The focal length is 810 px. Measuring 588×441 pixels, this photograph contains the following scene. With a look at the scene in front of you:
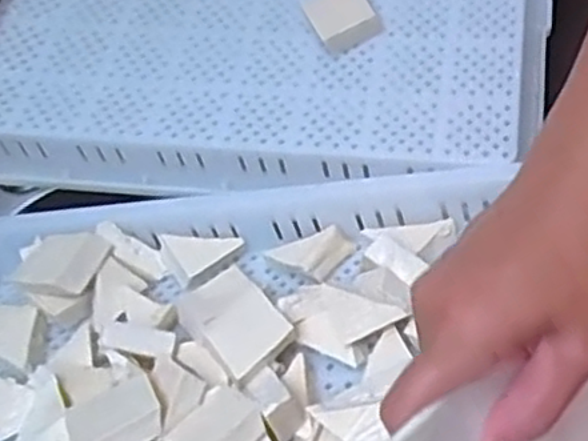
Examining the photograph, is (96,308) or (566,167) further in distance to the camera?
(96,308)

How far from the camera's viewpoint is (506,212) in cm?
32.1

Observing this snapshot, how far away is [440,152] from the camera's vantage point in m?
0.567

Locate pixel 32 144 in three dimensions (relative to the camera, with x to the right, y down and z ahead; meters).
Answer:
(-0.192, -0.059, 0.643)

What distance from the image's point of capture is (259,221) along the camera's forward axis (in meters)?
0.612

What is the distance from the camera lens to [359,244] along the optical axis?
60.0 centimetres

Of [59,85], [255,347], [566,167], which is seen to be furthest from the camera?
[59,85]

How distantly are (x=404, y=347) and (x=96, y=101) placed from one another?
0.304 metres

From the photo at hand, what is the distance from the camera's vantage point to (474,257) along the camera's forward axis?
0.308m

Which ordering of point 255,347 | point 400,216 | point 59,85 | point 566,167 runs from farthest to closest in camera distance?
point 59,85, point 400,216, point 255,347, point 566,167

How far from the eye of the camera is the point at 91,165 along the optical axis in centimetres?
64.7

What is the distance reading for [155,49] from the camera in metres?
0.656

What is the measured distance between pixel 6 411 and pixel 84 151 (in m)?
0.191

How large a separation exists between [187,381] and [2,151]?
0.835ft

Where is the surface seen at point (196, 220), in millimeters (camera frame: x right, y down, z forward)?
(-69, -1, 622)

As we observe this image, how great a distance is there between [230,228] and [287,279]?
59 millimetres

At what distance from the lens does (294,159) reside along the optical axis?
607mm

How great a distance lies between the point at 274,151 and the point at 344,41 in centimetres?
10.5

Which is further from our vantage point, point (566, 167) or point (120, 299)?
point (120, 299)

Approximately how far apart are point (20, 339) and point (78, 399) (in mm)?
93

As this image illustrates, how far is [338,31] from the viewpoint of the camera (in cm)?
62.0

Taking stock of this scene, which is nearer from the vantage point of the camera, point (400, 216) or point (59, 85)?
point (400, 216)

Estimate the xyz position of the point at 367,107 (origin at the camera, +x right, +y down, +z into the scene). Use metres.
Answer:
(0.056, -0.085, 0.598)
